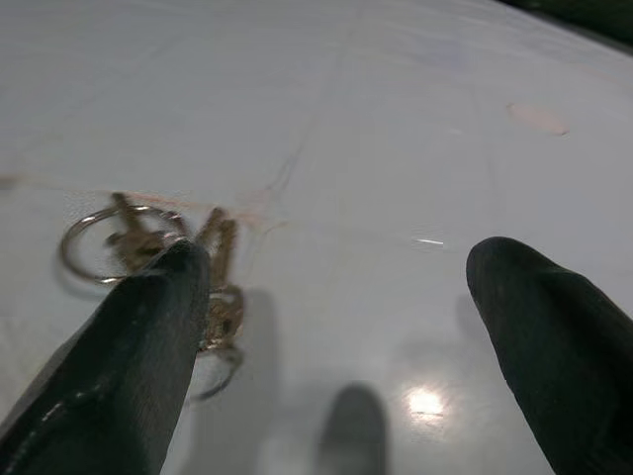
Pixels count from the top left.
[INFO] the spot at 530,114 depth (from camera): 294 millimeters
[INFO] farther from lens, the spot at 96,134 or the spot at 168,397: the spot at 96,134
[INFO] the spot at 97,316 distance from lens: 66 millimeters
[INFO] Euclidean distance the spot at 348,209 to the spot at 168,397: 116 millimeters
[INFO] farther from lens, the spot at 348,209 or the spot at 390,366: the spot at 348,209
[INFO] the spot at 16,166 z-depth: 151 millimeters
